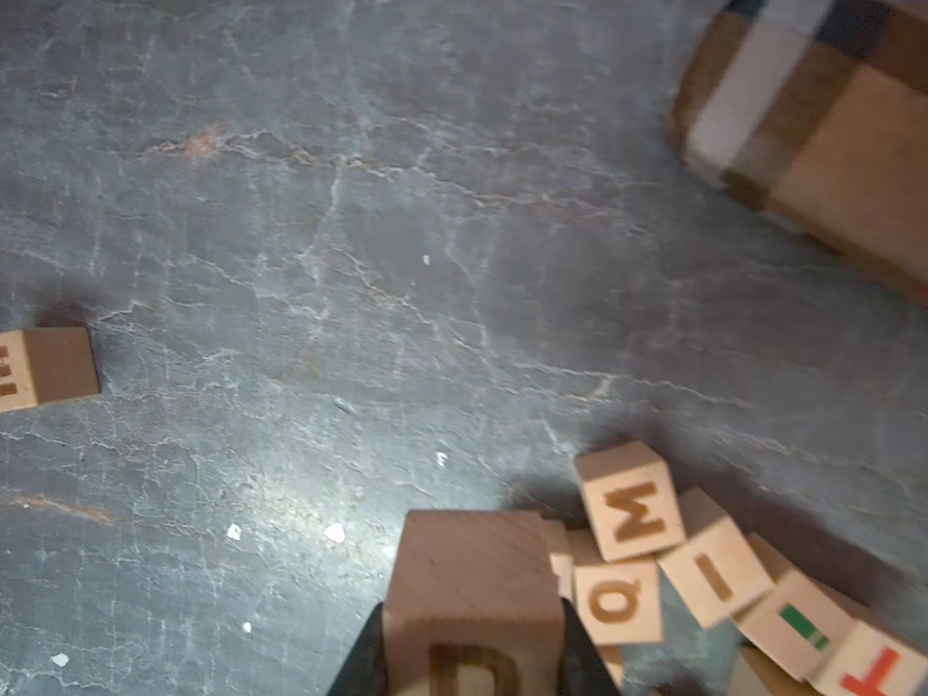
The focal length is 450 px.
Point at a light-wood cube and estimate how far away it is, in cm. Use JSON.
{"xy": [473, 614], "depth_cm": 8.5}
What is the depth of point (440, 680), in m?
0.085
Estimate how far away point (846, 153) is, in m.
0.144
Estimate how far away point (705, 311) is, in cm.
18.5
